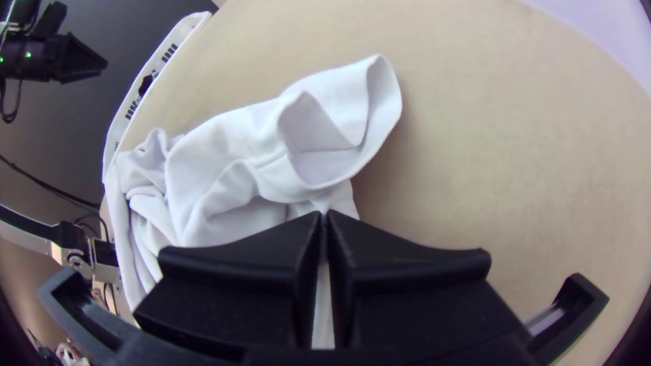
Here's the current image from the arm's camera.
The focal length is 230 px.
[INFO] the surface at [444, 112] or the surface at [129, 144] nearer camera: the surface at [444, 112]
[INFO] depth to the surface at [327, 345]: 112 mm
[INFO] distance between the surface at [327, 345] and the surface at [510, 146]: 179 mm
